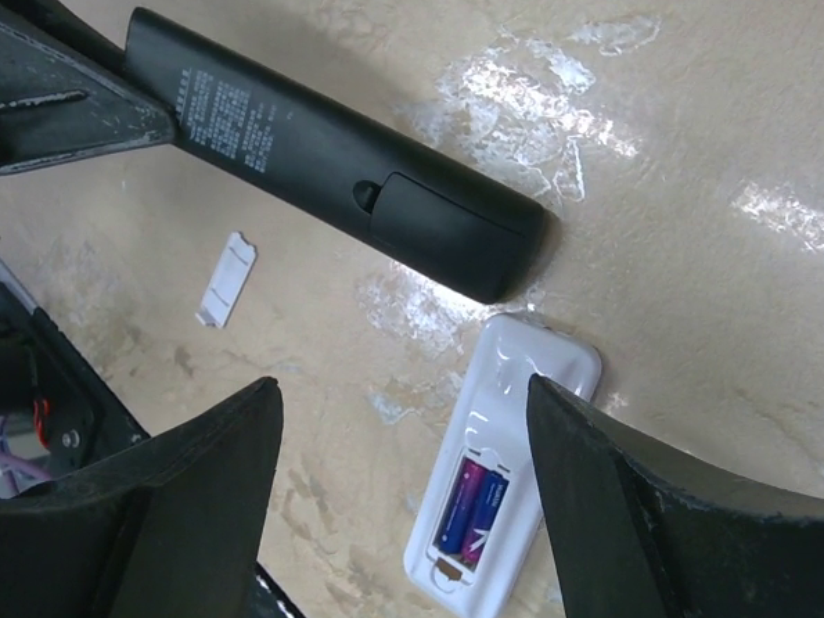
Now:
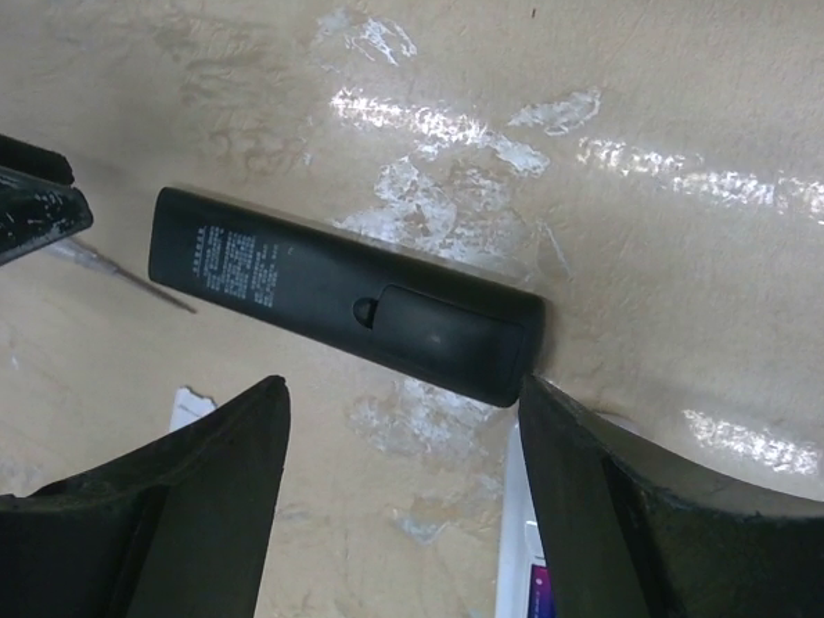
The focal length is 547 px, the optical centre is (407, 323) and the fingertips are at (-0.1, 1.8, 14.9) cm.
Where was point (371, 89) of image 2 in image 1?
out of view
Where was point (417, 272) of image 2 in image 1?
[429, 163]
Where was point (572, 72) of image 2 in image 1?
out of view
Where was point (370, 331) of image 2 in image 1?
[369, 216]
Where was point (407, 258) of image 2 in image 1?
[432, 151]
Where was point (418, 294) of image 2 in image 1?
[423, 186]
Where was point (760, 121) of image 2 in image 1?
[816, 72]
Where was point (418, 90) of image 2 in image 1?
out of view
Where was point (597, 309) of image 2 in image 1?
[599, 235]
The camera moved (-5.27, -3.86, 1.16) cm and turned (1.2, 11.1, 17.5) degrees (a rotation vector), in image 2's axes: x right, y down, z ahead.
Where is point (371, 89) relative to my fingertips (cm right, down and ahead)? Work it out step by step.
Same point in image 1: out of view, so can't triangulate
Depth by eye ~ 22.2 cm
Right of the camera = (x - centre x) * depth / focal length = (371 - 407) * 22.2 / 547 = -1.5 cm
Down from the camera = (y - centre y) * depth / focal length = (89 - 323) * 22.2 / 547 = -9.5 cm
From the fingertips = (right, down, depth) - fingertips = (-1.5, -9.5, 22.2) - (-0.1, 1.8, 14.9) = (-1.4, -11.3, 7.3) cm
Between the fingers? no
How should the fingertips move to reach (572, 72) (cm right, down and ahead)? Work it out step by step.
Same point in image 1: out of view, so can't triangulate
Depth by eye ~ 19.6 cm
Right of the camera = (x - centre x) * depth / focal length = (572 - 407) * 19.6 / 547 = 5.9 cm
Down from the camera = (y - centre y) * depth / focal length = (72 - 323) * 19.6 / 547 = -9.0 cm
From the fingertips = (right, down, depth) - fingertips = (5.9, -9.0, 19.6) - (-0.1, 1.8, 14.9) = (6.0, -10.8, 4.7) cm
Between the fingers? no
